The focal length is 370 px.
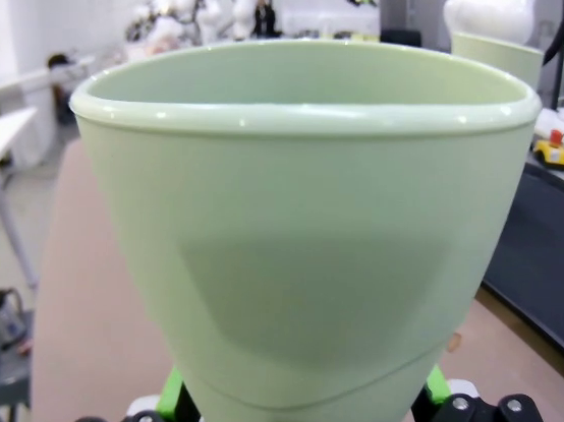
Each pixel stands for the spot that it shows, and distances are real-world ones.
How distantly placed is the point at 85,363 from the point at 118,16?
4.27 m

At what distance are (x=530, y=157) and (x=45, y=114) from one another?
152.73 inches

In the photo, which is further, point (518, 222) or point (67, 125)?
point (67, 125)

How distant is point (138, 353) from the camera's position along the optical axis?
0.19 meters

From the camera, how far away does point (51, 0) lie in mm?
3083

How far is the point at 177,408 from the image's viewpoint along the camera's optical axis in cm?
9.7

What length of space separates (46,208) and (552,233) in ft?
8.73

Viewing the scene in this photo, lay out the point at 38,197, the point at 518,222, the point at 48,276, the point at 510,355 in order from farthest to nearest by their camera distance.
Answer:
1. the point at 38,197
2. the point at 518,222
3. the point at 48,276
4. the point at 510,355

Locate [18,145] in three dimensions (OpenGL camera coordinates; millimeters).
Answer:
(-2459, 646, -2861)

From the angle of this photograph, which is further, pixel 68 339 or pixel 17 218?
pixel 17 218

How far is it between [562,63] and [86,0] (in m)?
4.24

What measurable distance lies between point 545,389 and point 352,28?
2.14 metres

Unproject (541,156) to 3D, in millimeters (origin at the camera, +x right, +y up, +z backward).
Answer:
(697, 157, -830)

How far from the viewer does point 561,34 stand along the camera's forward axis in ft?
1.72

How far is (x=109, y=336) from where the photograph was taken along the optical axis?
0.665ft

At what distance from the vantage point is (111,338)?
20.2 centimetres

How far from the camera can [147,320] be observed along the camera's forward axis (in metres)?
0.21

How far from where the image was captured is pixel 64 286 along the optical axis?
0.795ft

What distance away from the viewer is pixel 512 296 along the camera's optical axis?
0.22m

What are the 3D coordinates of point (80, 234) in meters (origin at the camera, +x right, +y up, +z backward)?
(-0.181, -0.019, -0.304)

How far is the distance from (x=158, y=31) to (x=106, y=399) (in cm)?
189.1

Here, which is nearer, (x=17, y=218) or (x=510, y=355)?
(x=510, y=355)

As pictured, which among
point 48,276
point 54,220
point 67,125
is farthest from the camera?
point 67,125
